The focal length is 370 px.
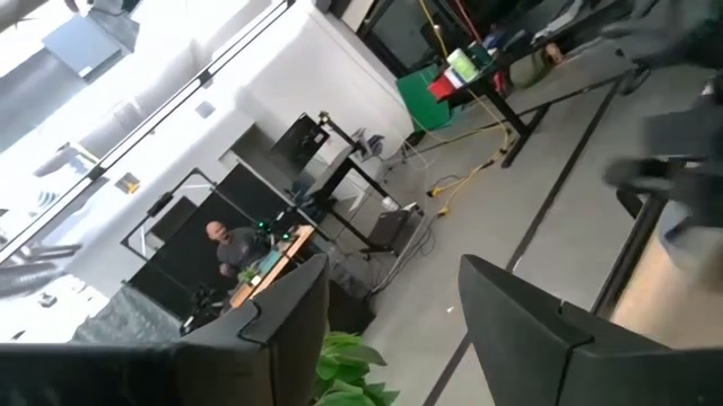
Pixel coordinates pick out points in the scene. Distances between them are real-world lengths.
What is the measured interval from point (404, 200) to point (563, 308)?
402.5cm

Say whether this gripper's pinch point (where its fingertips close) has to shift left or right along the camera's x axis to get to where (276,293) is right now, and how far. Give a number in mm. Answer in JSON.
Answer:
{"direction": "left", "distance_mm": 28}

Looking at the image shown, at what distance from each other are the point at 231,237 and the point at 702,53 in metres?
3.25

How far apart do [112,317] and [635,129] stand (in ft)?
15.21

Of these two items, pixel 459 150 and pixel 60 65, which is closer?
pixel 60 65

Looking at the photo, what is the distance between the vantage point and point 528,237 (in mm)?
2173

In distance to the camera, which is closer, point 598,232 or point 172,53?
point 598,232

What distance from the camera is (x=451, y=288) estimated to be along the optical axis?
7.845 feet

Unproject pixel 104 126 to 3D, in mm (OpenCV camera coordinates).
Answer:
(-2261, -695, 3145)

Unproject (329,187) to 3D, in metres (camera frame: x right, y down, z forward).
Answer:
(-0.311, -0.166, 3.209)

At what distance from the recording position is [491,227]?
2527 millimetres

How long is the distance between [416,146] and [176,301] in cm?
346.8

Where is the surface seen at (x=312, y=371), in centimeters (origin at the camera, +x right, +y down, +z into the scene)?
(-1.2, 3.8, 8.4)

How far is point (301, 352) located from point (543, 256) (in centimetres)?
213.8

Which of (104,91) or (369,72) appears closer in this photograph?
(104,91)

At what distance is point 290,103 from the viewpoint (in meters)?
4.11

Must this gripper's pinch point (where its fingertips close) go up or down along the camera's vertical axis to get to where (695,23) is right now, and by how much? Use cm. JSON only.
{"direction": "up", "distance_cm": 14.0}

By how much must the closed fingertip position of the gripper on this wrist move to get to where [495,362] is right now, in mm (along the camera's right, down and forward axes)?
(20, 17, -26)

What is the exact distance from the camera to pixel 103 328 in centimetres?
357.4

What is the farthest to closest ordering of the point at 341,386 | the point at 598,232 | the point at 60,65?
the point at 60,65 > the point at 598,232 > the point at 341,386

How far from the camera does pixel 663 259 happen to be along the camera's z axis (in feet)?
1.81

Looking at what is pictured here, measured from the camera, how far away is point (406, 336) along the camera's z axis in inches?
93.93

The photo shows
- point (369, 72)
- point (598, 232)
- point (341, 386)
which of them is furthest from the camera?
point (369, 72)

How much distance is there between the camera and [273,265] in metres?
2.83

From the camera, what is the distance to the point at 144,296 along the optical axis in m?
3.72

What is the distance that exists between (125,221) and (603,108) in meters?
4.07

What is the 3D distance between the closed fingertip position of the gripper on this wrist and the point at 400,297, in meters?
2.77
